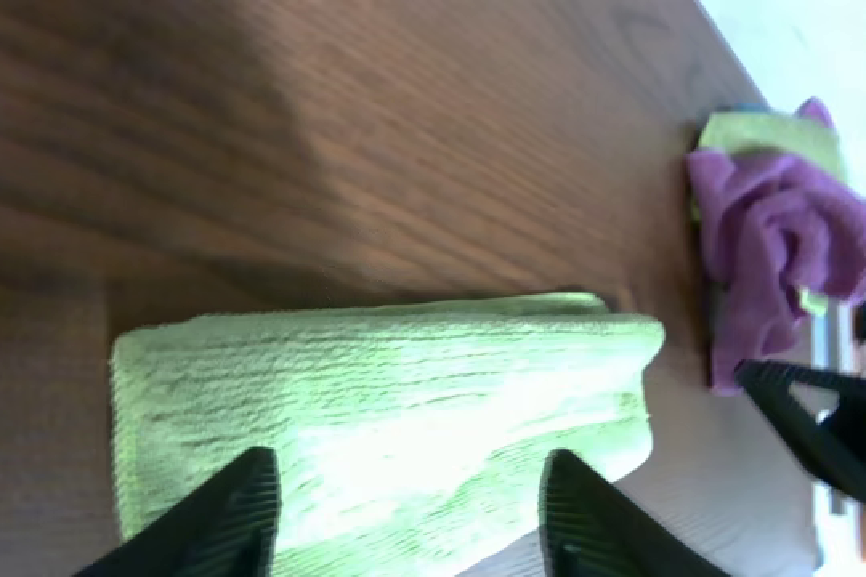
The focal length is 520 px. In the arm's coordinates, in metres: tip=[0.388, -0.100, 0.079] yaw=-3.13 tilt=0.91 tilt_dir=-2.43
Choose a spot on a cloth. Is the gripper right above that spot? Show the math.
Cloth: pixel (412, 401)
Where the gripper would land: (224, 420)
Gap right in the picture ≈ 0.072 m
Gap up in the picture ≈ -0.001 m
Picture right, in the arm's axes = (cos(yaw), sin(yaw)) = (cos(-3.13), sin(-3.13)) = (-1.000, -0.012)
Picture up, in the arm's axes = (-sin(yaw), cos(yaw)) = (0.012, -1.000)
Move = gap right × picture right + gap up × picture up = 0.072 × (-1.000, -0.012) + (-0.001) × (0.012, -1.000) = (-0.072, 0.000) m
Goal = tip + move = (0.388, -0.100) + (-0.072, 0.000) = (0.316, -0.100) m
Distance to move = √((-0.072)² + 0.000²) = 0.072 m
Lined up (within 0.02 m)? 0.072 ≥ 0.02, so no
